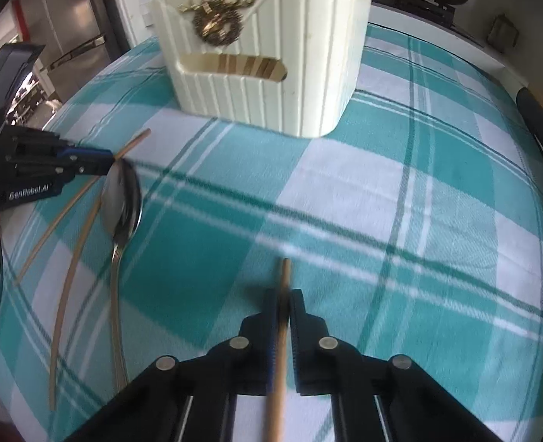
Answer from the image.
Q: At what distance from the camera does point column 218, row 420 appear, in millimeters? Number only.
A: 46
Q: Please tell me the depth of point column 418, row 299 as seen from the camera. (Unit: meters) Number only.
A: 0.118
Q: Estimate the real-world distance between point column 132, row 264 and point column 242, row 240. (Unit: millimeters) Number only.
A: 78
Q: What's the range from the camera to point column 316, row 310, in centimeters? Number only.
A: 12.1
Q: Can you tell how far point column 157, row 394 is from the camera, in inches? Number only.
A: 2.0
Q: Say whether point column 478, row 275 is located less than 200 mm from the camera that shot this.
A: yes
